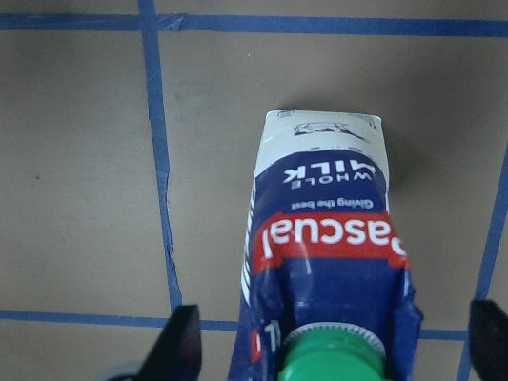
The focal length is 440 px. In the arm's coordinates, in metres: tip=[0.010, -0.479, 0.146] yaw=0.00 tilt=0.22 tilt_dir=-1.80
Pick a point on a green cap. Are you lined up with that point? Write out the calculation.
Green cap: at (333, 354)
Where the gripper would land: (327, 166)
Error right in the picture: about 0.000 m
Error up in the picture: about 0.016 m (measured in the arm's xy plane; from this camera angle, the point appears below the landing spot)
Picture right, in the arm's axes = (cos(yaw), sin(yaw)) = (cos(0.00), sin(0.00)) = (1.000, 0.000)
Picture up, in the arm's axes = (-sin(yaw), cos(yaw)) = (0.000, 1.000)
Move = error right * picture right + error up * picture up = 0.000 * (1.000, 0.000) + 0.016 * (0.000, 1.000) = (0.000, 0.016) m
New position = tip + move = (0.010, -0.479) + (0.000, 0.016) = (0.010, -0.463) m
Length of the move = sqrt(0.000^2 + 0.016^2) = 0.016 m
Lined up (within 0.02 m)? 0.016 < 0.02, so yes
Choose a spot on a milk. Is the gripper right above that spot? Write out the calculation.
Milk: at (321, 210)
Where the gripper would land: (327, 166)
Error right in the picture: about -0.003 m
Error up in the picture: about 0.044 m (measured in the arm's xy plane; from this camera angle, the point appears below the landing spot)
Picture right, in the arm's axes = (cos(yaw), sin(yaw)) = (cos(0.00), sin(0.00)) = (1.000, 0.000)
Picture up, in the arm's axes = (-sin(yaw), cos(yaw)) = (0.000, 1.000)
Move = error right * picture right + error up * picture up = -0.003 * (1.000, 0.000) + 0.044 * (0.000, 1.000) = (-0.003, 0.044) m
New position = tip + move = (0.010, -0.479) + (-0.003, 0.044) = (0.007, -0.435) m
Length of the move = sqrt((-0.003)^2 + 0.044^2) = 0.044 m
Lined up (within 0.02 m)? 0.044 >= 0.02, so no
